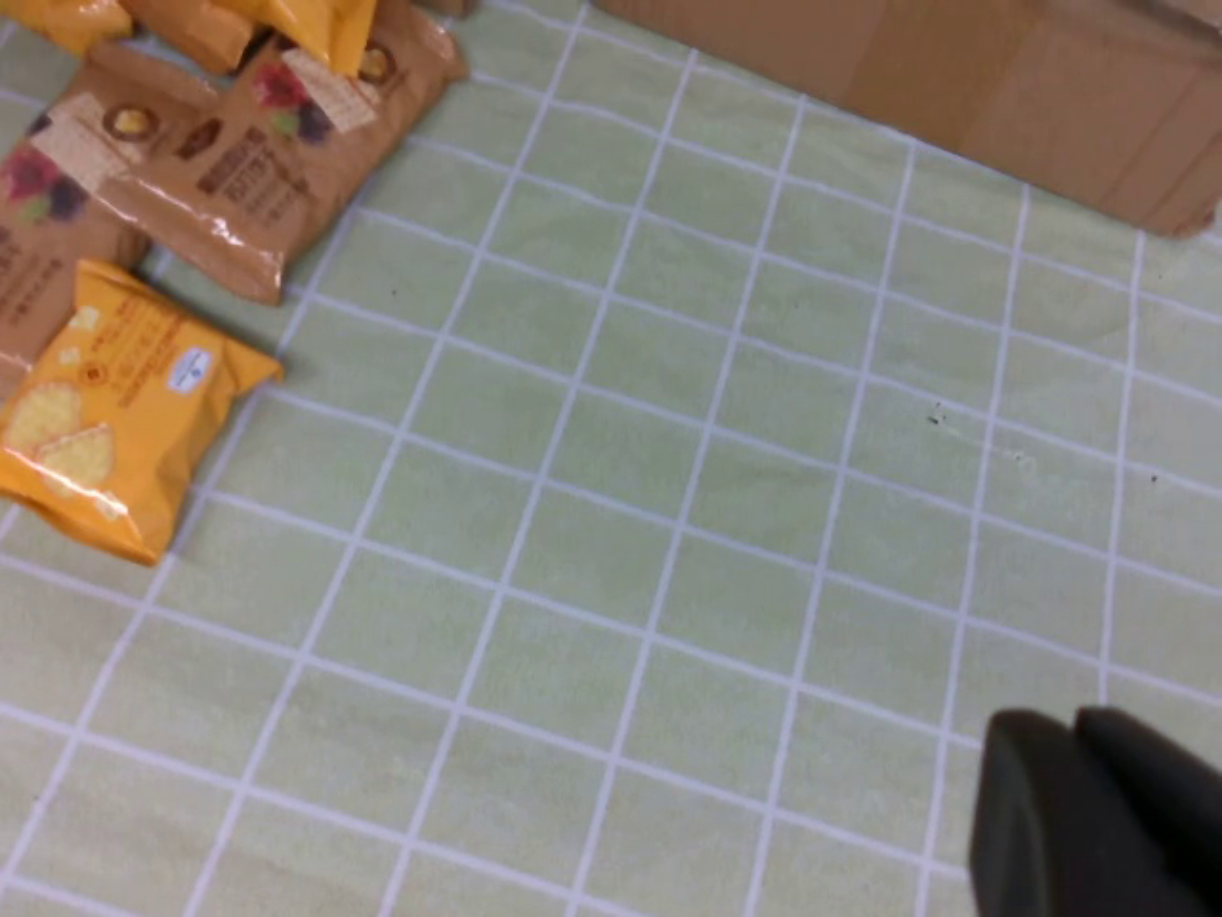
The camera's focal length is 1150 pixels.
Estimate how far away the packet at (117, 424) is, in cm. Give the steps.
Actual size ≈ 7.6 cm
Edges: (57, 529), (184, 311)
Size in pixels = √((184 - 57)² + (529 - 311)²) = 252 px
Depth = focal length · actual size / size in pixels = 1150 · 7.6 / 252 = 34.7 cm
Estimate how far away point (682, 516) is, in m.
0.39
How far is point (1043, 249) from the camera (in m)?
0.47
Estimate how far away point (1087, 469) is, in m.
0.43
